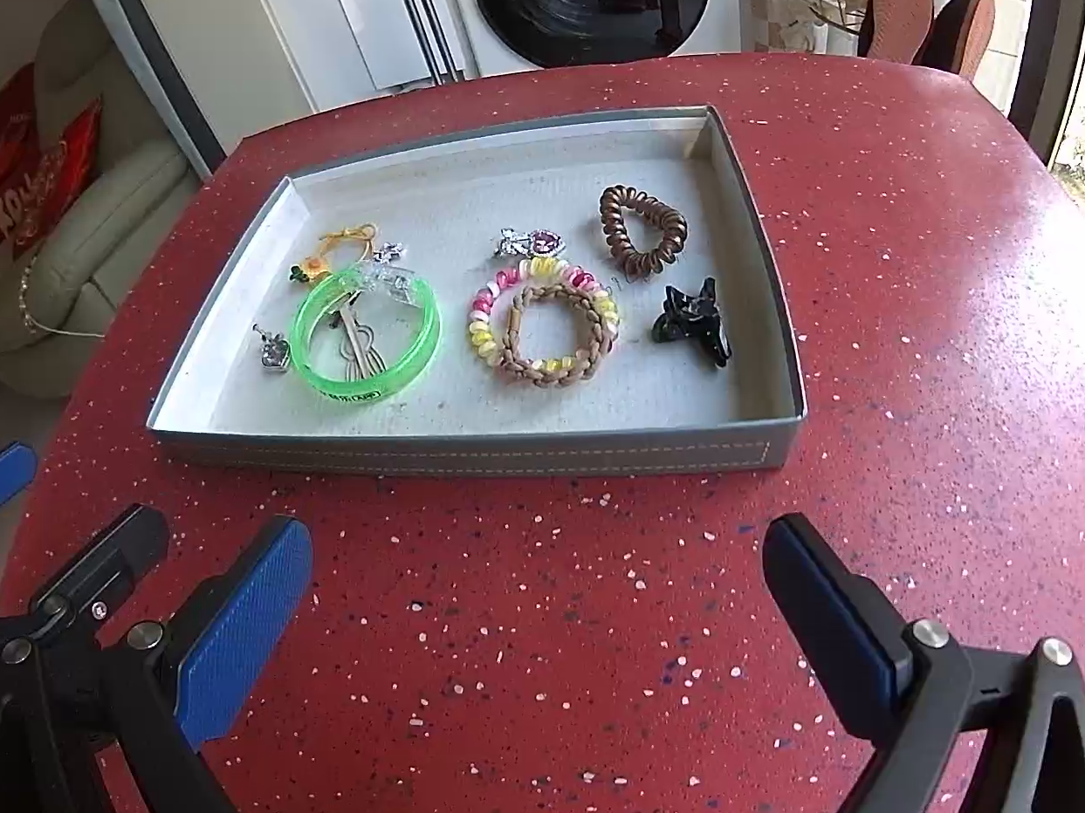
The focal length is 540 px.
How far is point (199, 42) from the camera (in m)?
0.737
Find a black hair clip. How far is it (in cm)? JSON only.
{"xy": [692, 317], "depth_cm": 20.5}
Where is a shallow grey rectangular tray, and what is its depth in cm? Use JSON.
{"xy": [659, 406], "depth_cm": 20.5}
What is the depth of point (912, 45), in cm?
52.5
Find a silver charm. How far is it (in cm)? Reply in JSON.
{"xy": [542, 242], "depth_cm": 26.0}
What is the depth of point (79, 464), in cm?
26.9
